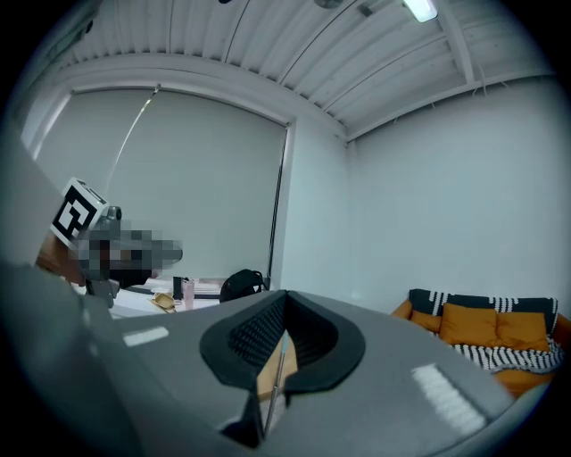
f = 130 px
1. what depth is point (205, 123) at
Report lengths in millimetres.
1088mm
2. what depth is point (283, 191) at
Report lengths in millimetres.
1426mm
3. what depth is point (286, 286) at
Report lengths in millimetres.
1227mm
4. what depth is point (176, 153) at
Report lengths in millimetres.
966mm
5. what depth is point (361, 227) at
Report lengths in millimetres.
1642mm
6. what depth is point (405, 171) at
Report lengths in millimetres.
1190mm
